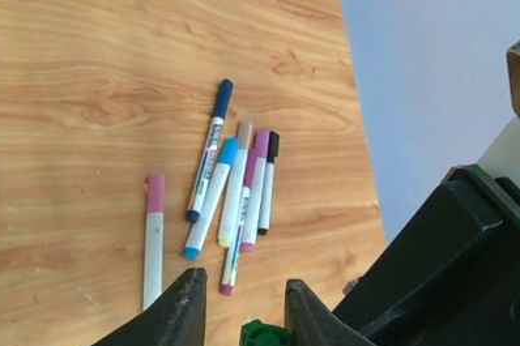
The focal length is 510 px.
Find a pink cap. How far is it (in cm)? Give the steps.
Location: (157, 179)
Edge pixels: (155, 174), (155, 212)
Size in pixels = 212 - 174 = 38 px
Real size: about 2.9 cm
Depth = focal length * real size / size in pixels = 510 * 2.9 / 38 = 38.9 cm
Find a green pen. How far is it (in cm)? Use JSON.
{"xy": [265, 344], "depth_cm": 12.5}
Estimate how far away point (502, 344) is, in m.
0.15
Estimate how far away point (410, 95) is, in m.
0.69
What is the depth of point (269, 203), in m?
0.48
